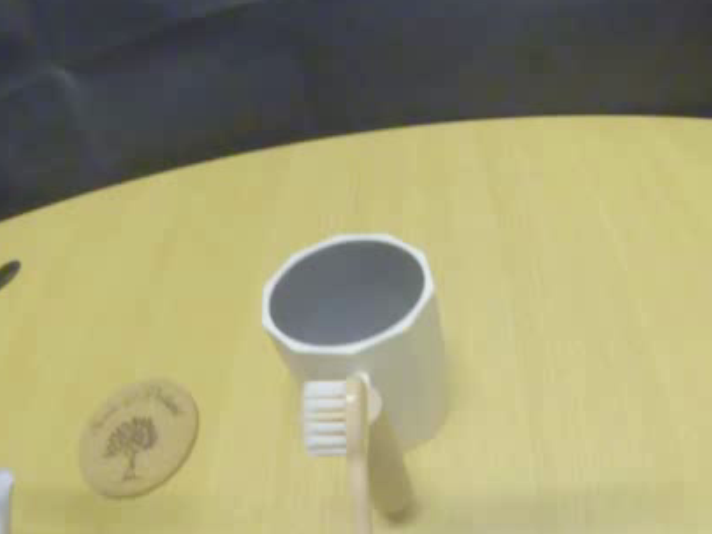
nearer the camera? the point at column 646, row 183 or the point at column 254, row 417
point at column 254, row 417
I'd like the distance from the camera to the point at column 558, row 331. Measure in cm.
33
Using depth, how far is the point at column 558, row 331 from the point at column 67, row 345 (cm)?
38
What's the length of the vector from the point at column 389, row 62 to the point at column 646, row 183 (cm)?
32
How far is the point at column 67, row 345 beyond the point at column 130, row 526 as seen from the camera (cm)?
15
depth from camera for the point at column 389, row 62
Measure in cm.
61
